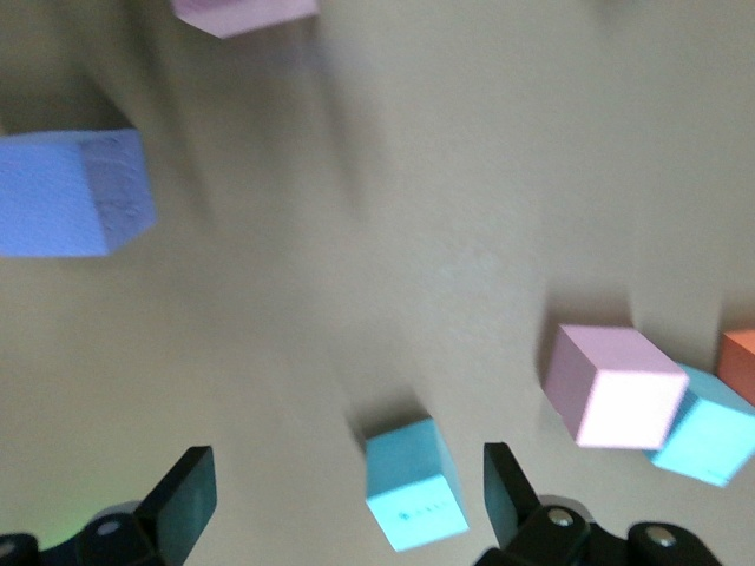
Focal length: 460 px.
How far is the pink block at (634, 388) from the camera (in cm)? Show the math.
Real size ≈ 9.2 cm
Endpoints: (545, 384), (684, 391)
Apparent size = √((684 − 545)² + (391 − 384)²) = 139 px
Depth = focal length × real size ÷ apparent size = 460 × 9.2 ÷ 139 = 30.4 cm
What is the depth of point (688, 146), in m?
0.29
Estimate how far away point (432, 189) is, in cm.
29.8
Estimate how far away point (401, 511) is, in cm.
32.7
